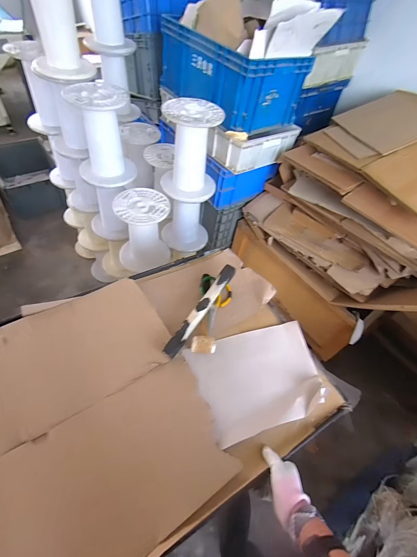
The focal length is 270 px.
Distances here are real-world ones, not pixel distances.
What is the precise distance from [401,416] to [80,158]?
202.7 centimetres

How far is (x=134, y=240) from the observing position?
113.7 cm

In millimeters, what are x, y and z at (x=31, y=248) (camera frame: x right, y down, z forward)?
(-1243, -213, 1914)

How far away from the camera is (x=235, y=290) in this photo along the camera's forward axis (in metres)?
0.849

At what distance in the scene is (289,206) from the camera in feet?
4.786

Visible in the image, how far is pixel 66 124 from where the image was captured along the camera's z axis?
1.124m

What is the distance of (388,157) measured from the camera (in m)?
1.051

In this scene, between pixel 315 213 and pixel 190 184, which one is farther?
pixel 315 213

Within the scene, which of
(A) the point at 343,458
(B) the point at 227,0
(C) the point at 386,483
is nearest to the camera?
(B) the point at 227,0

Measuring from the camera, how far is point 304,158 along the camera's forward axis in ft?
4.032

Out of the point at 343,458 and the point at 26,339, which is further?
the point at 343,458

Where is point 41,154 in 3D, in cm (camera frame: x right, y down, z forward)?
(-143.3, -106.8, 234.1)

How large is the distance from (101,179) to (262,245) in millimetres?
891

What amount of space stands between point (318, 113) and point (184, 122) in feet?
3.302

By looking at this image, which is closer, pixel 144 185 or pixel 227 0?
pixel 227 0

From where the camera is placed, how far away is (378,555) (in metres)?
0.933

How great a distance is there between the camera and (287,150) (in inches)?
51.95

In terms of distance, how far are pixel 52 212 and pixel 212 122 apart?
1.590 metres

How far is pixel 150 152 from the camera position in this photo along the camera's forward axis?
1.243 meters

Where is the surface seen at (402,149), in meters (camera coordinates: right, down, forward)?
(0.727, -0.482, 1.019)

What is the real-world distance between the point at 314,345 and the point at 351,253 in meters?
0.588

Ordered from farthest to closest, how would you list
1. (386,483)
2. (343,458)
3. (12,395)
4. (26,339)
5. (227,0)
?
1. (343,458)
2. (386,483)
3. (227,0)
4. (26,339)
5. (12,395)

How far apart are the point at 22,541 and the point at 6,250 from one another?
66.48 inches
